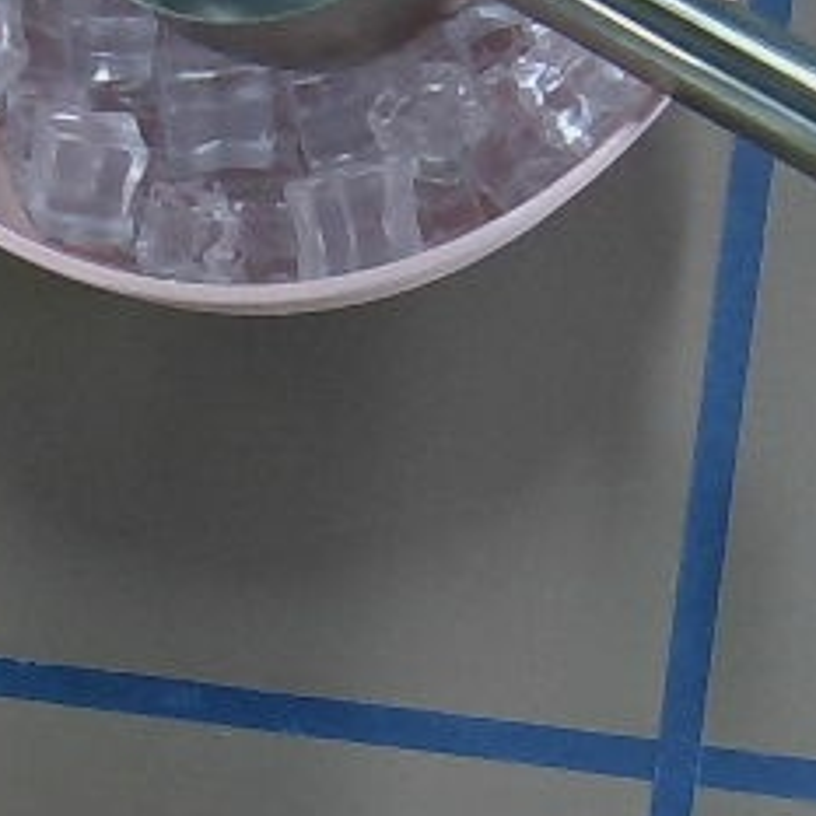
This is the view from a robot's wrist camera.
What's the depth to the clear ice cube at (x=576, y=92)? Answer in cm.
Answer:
33.7
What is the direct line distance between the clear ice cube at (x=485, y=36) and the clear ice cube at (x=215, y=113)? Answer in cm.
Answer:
6.0
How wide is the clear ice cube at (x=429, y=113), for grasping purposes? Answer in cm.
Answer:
2.4
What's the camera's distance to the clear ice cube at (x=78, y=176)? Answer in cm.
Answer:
35.4
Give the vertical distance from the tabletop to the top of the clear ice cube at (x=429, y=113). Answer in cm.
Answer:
5.9
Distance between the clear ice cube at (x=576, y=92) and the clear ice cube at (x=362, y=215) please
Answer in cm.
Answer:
5.1
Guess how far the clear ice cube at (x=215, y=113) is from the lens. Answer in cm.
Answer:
35.3
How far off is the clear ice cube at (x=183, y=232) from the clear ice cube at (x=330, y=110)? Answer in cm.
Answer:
4.1
